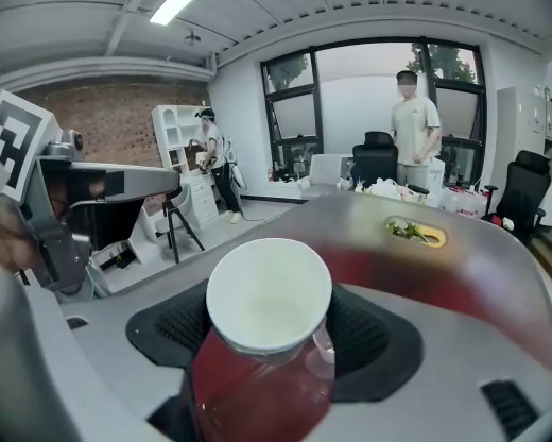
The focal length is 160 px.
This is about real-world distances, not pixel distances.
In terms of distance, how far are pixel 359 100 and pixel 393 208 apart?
8.419 ft

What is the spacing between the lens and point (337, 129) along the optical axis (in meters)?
2.151

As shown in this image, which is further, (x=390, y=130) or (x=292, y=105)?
(x=292, y=105)

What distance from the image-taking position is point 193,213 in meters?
2.177

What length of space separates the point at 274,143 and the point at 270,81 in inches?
45.00

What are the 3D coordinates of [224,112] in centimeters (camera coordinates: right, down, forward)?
(-95.6, -200.3, 249.8)

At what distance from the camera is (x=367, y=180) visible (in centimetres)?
141.4

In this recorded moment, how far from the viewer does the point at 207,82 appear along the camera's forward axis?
2314 mm

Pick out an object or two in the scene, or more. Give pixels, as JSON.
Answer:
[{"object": "cup", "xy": [269, 296]}]

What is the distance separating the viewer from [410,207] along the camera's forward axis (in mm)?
174

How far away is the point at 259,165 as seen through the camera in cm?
272.8

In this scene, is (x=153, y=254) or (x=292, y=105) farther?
(x=292, y=105)

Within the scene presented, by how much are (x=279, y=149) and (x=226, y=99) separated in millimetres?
1365

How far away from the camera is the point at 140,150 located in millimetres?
1745

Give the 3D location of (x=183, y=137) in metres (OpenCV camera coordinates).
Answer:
(-1.457, -1.281, 2.091)

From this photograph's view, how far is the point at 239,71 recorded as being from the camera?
2015mm

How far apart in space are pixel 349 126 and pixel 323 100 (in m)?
0.585
